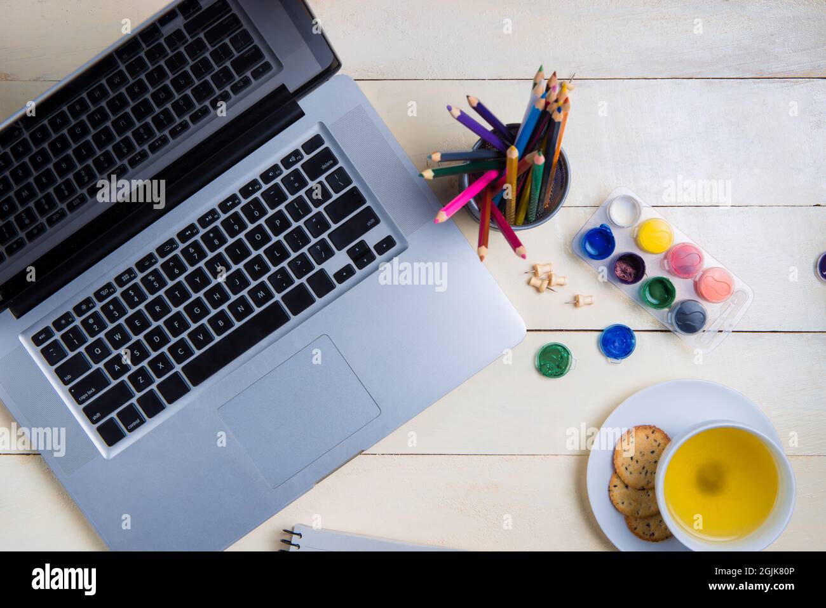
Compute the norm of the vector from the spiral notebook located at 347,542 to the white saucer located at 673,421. roughly 27.4 centimeters
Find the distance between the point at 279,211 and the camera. roughly 65.0 centimeters
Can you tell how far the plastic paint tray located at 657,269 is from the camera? roughly 71.3 centimeters
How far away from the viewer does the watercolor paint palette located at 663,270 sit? roughly 71.2 centimeters
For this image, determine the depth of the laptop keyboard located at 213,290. roughly 65.0 centimeters
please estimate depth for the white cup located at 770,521 roughly 65.0 centimeters
